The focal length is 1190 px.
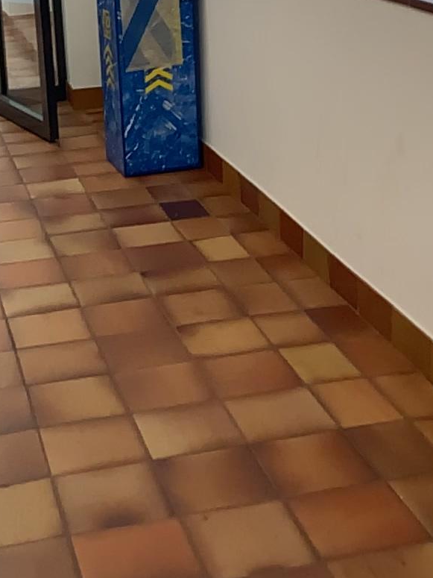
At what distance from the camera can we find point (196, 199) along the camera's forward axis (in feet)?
15.9

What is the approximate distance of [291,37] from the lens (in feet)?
13.5

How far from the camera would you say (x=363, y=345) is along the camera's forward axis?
11.7ft

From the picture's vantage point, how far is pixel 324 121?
3.94 meters

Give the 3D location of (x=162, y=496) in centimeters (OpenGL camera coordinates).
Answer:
(-13, -47, -282)

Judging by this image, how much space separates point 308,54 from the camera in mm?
4002

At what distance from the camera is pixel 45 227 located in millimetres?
4558

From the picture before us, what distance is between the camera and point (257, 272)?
411 centimetres

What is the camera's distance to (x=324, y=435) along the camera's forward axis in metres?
3.07

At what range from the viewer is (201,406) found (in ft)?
10.6
